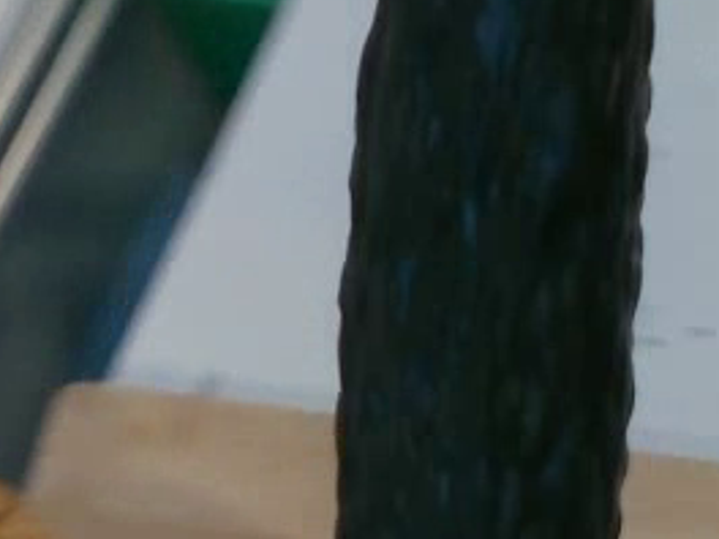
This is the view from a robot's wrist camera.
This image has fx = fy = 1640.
Work out how far point (684, 83) is from point (134, 434). Answer in centimeters. 22.0 centimeters
If I'm looking through this camera, how far away is point (684, 83), in centimeters? 57.9 centimeters
Give me the direct distance from point (208, 521) to point (262, 96). Answer in centimeters. 17.4 centimeters
